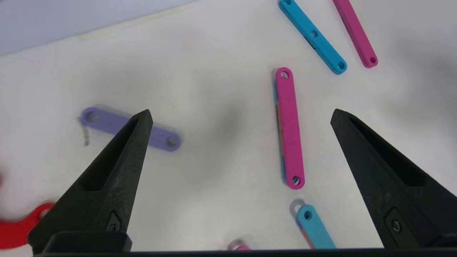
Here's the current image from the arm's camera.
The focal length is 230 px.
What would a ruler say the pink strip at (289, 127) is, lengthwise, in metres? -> 0.129 metres
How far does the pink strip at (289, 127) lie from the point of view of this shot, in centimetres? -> 24.0 centimetres
